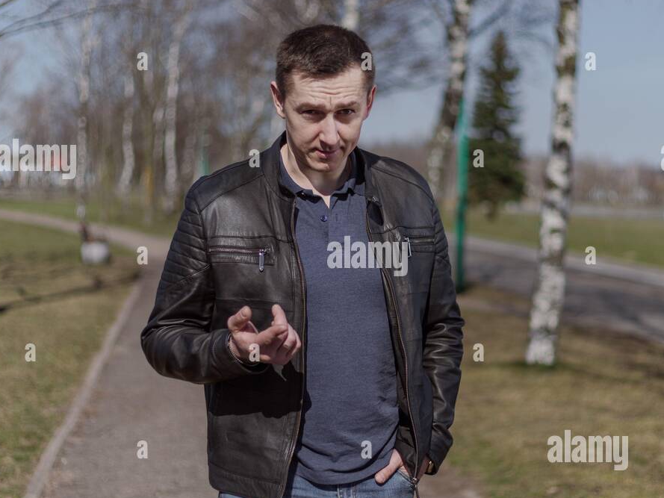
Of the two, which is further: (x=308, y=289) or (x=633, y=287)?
(x=633, y=287)

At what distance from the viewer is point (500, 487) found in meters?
6.41

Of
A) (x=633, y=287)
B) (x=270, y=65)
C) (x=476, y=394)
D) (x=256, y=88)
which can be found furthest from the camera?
(x=256, y=88)

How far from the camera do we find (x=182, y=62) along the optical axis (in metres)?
40.5

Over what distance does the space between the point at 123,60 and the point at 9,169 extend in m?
28.4

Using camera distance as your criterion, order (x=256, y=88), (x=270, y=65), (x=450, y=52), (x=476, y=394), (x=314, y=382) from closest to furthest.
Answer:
(x=314, y=382) < (x=476, y=394) < (x=450, y=52) < (x=270, y=65) < (x=256, y=88)

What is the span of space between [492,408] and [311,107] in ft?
22.2

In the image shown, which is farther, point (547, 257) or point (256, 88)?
point (256, 88)

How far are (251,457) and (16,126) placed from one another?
41917mm

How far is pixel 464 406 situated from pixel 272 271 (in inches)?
267

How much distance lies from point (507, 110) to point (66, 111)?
87.3 ft

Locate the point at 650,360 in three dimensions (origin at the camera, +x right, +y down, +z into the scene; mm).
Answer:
(4094, 1426, 11133)

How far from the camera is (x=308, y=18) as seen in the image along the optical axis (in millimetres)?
21739

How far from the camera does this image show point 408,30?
69.2 ft

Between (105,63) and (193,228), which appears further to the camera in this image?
(105,63)

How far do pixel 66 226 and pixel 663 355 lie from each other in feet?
110

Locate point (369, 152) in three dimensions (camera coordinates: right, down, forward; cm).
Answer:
(11, -28, 261)

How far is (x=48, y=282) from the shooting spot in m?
18.4

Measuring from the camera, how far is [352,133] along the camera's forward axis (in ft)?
7.66

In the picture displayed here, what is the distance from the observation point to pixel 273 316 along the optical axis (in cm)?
209

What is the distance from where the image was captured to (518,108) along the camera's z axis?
2198 inches

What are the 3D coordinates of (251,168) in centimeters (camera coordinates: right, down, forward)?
(-22, -22, 247)

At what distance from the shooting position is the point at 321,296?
7.62 feet
